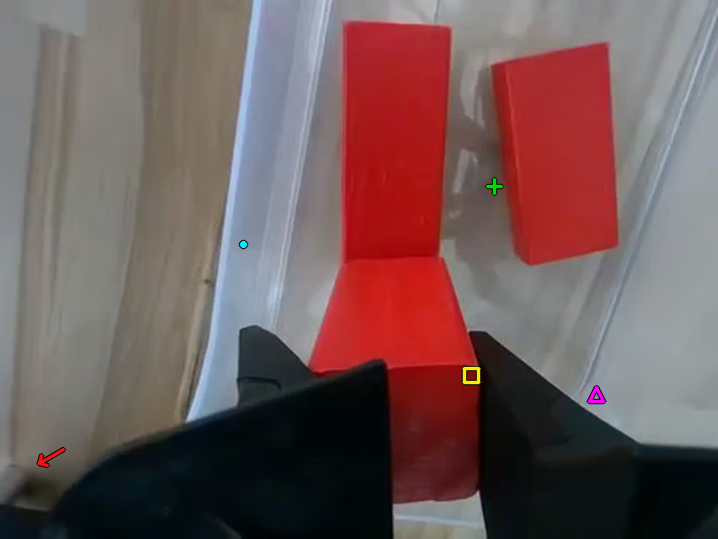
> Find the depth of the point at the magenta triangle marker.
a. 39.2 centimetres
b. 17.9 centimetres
b
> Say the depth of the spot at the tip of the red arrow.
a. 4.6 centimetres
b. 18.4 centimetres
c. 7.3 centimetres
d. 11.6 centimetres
b
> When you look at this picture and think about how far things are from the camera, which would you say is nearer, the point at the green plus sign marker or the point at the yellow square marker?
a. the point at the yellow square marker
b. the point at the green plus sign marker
a
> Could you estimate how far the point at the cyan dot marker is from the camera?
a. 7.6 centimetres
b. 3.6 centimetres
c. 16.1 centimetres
c
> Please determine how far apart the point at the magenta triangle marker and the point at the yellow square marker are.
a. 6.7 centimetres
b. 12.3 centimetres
b
